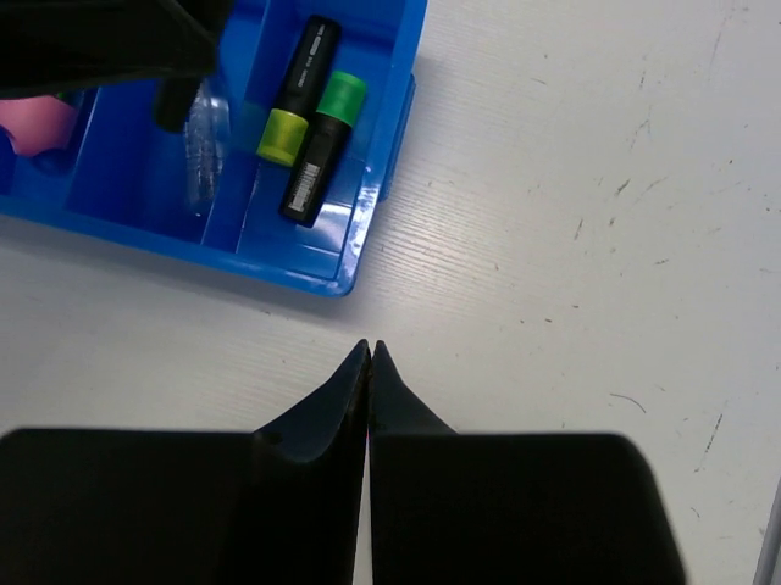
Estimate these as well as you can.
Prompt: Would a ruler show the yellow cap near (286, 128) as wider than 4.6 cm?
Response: no

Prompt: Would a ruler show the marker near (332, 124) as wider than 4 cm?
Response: no

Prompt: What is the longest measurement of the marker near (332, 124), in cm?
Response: Measured end to end, the marker near (332, 124) is approximately 10.5 cm.

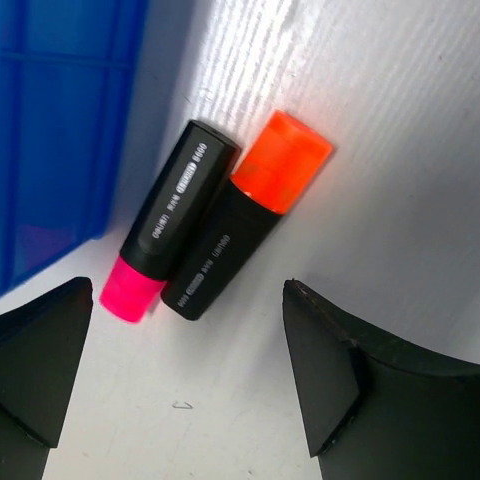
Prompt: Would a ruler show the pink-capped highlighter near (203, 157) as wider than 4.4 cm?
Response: no

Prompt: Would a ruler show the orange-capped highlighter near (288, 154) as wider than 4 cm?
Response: no

